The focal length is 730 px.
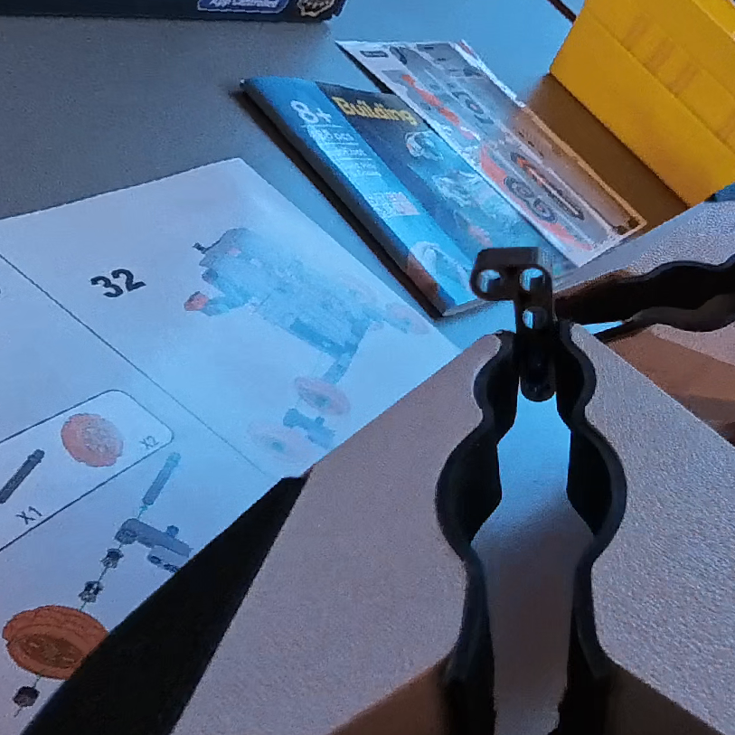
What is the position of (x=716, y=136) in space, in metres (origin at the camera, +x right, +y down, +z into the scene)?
(0.245, -0.162, 0.475)

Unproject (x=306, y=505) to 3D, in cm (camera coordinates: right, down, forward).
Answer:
(-0.6, 1.8, 9.5)

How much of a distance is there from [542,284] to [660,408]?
42mm

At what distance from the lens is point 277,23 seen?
0.367 metres

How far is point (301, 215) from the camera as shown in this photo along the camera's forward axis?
0.275 m

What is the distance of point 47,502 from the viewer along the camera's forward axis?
16.2 centimetres

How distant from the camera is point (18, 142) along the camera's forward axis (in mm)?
236

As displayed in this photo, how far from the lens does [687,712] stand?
0.060 m

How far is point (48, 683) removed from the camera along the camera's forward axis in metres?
0.141

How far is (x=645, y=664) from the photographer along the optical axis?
0.065m

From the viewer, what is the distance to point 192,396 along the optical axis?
199 mm

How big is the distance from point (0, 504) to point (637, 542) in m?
0.126

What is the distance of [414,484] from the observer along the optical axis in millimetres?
95

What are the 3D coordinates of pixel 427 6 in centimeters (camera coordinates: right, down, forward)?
(4.5, -23.3, 49.1)
